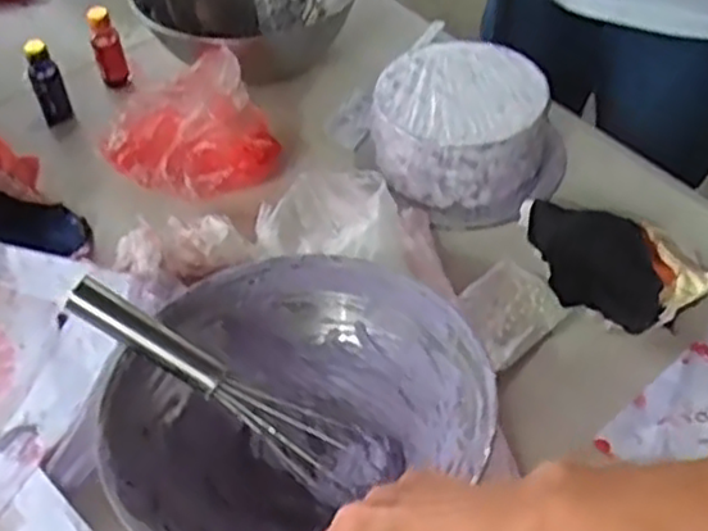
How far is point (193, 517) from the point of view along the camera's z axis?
0.528 meters

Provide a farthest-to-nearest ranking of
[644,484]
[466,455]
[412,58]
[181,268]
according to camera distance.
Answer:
[412,58]
[181,268]
[466,455]
[644,484]

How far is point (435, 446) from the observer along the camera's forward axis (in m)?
0.556

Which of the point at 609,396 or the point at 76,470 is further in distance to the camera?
the point at 609,396

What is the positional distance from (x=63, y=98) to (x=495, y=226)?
1.483 ft

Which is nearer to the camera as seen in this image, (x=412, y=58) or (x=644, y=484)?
(x=644, y=484)

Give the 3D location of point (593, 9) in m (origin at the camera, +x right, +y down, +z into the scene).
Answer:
(0.238, -0.254, 0.833)

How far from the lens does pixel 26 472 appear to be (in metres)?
0.563

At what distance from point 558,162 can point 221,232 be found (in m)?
0.321

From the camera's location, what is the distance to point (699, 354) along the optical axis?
62.6 cm

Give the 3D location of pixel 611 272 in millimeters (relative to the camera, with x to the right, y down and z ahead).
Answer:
(199, 5, 649)

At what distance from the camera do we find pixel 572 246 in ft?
2.180

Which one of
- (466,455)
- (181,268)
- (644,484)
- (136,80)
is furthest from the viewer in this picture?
(136,80)

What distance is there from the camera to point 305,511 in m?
0.552

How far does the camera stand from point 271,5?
0.931 m

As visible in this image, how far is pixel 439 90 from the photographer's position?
28.98 inches

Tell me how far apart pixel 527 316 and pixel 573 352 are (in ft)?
0.148

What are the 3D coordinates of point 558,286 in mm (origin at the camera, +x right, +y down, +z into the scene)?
(163, 17, 668)

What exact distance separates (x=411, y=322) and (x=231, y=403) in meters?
0.135

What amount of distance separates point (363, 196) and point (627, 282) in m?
0.217

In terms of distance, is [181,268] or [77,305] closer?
[77,305]

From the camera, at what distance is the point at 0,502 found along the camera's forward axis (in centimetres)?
55.1

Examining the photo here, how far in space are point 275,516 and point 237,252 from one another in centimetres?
23.4
